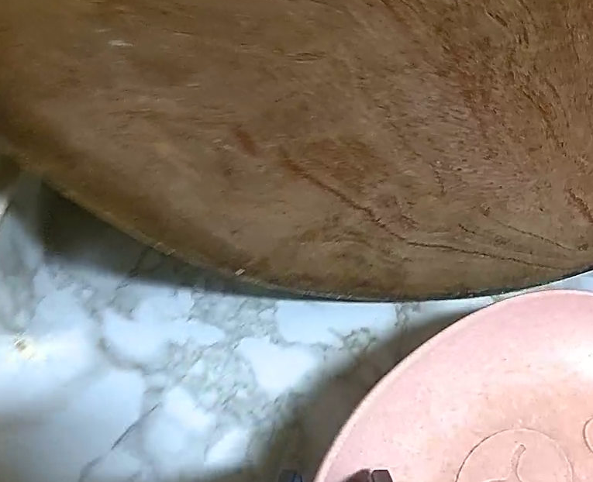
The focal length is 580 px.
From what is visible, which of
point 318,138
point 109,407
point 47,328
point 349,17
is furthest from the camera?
point 47,328

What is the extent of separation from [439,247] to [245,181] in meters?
0.09

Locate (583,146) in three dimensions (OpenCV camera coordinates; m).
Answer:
(0.107, -0.039, 0.200)

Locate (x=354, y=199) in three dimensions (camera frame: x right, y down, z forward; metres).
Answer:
(0.020, -0.015, 0.203)

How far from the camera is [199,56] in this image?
154 millimetres

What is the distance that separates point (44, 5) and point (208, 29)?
4.5 cm

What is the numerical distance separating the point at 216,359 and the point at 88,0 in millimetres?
145

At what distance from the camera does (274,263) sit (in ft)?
0.72

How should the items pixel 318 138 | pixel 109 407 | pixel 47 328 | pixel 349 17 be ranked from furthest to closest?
pixel 47 328 > pixel 109 407 > pixel 318 138 > pixel 349 17

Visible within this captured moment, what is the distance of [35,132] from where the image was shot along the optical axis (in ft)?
0.52

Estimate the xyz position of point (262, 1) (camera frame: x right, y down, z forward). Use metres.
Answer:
(-0.010, -0.064, 0.146)

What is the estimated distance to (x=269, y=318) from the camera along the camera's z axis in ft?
0.80

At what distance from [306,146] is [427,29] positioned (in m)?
0.05

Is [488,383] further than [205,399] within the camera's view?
No

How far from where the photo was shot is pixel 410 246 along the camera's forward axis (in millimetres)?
226

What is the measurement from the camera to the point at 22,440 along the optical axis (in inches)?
7.63

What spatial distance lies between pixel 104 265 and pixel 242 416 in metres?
0.10

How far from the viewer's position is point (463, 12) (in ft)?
0.51

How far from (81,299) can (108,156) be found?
0.10m

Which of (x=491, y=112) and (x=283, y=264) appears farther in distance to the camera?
(x=283, y=264)

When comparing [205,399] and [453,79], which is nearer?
[453,79]

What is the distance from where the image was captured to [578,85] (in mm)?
179

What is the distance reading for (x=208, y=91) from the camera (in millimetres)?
163
